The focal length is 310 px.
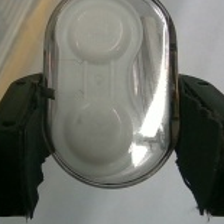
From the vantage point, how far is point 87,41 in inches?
3.11

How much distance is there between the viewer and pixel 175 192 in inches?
10.83

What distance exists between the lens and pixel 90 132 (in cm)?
7.8

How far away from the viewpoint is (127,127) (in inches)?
3.13

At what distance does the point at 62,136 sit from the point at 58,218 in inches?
8.64

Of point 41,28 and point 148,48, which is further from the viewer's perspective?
point 41,28

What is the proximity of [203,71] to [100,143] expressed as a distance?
0.24 m

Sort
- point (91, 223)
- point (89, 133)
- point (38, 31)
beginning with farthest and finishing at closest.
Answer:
point (38, 31) → point (91, 223) → point (89, 133)

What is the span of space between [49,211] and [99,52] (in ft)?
0.76

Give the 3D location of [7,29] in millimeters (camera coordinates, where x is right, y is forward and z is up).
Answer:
(-90, 259, 71)

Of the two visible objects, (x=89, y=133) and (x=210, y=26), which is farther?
(x=210, y=26)

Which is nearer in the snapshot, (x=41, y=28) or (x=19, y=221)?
(x=19, y=221)

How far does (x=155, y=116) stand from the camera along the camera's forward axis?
0.275 feet

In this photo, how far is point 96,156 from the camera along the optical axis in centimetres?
7.8

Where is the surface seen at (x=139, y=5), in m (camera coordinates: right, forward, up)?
(0.007, 0.084, 0.029)

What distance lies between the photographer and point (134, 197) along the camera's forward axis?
10.91 inches

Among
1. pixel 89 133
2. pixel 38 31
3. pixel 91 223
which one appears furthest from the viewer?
pixel 38 31

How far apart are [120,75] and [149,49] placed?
0.037 feet

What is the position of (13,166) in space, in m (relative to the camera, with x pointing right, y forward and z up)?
(-0.023, 0.072, -0.013)

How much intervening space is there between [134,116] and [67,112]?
1.7 centimetres

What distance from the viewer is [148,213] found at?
27.3 cm

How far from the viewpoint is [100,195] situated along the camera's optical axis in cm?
28.0
